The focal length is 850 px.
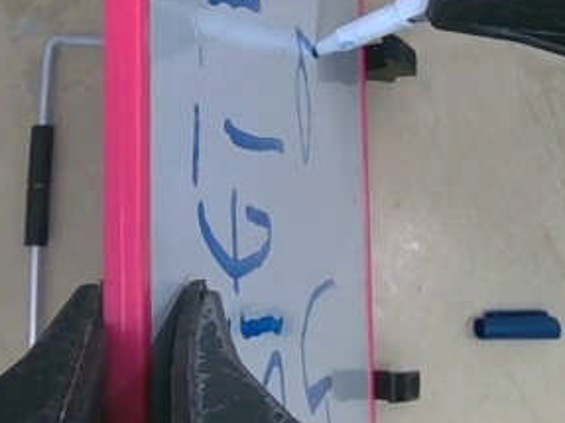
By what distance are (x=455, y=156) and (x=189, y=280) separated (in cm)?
30.4

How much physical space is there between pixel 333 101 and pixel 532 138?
0.17 metres

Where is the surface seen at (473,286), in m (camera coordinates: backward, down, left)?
(-0.430, 0.036, -0.092)

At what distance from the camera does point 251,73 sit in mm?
200

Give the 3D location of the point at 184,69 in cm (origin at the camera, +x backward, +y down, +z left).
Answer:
(-14.9, -2.5, 1.8)

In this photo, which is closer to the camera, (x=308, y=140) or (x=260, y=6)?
(x=260, y=6)

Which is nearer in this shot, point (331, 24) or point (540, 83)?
point (331, 24)

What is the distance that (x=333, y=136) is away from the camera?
0.32 meters

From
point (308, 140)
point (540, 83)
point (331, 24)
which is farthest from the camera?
point (540, 83)

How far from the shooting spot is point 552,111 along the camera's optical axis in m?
0.45

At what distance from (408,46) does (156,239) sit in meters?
0.30

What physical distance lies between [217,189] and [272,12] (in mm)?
74

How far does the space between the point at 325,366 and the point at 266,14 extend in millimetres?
123

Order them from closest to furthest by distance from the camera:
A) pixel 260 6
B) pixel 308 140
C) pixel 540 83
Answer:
pixel 260 6
pixel 308 140
pixel 540 83

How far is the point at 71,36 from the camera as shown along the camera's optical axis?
1.218ft

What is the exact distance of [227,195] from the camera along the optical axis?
176mm

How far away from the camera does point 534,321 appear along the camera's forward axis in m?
0.43

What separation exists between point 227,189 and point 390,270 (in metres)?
0.25

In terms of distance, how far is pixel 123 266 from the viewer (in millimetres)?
123

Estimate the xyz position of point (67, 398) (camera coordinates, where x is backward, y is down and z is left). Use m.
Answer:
(-0.093, 0.021, 0.024)

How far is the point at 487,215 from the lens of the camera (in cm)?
43.5

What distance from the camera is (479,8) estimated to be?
0.831 feet
